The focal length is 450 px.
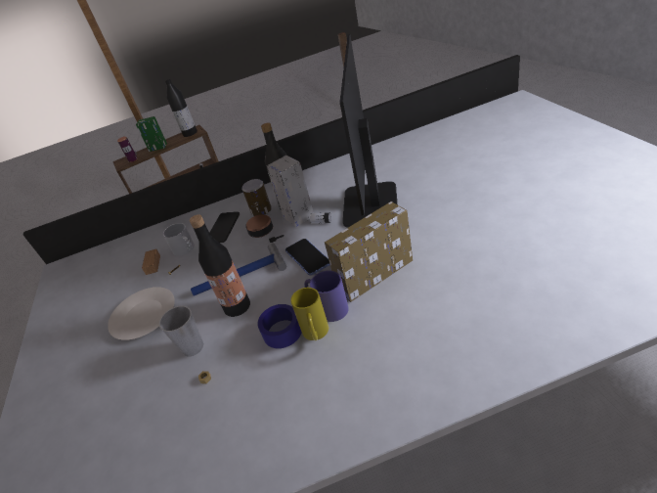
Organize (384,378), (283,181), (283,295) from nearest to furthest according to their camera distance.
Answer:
1. (384,378)
2. (283,295)
3. (283,181)

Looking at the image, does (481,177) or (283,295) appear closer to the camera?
(283,295)

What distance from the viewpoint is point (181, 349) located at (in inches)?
43.36

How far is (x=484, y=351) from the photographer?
38.41 inches

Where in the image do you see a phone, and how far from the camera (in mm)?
[224, 226], 1526 mm

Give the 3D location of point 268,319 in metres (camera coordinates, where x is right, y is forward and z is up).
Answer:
(-0.150, 1.127, -0.182)

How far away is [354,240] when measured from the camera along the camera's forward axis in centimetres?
107.5

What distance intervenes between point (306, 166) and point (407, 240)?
723 mm

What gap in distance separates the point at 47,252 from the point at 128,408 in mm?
879

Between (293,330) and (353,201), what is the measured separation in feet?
1.821

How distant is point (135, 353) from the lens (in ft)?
3.822

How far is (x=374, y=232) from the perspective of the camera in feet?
3.583

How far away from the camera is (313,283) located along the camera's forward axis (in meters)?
1.105

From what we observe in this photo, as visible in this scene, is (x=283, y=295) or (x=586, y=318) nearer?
(x=586, y=318)

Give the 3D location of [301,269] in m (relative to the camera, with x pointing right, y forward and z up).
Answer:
(-0.077, 1.291, -0.065)

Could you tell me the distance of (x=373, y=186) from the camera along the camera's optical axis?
4.551 feet

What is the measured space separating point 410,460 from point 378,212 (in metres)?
0.980

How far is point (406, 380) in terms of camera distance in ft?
3.138

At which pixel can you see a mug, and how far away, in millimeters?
[310,314], 1021 millimeters

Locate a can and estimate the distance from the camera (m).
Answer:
[256, 197], 1.488 m
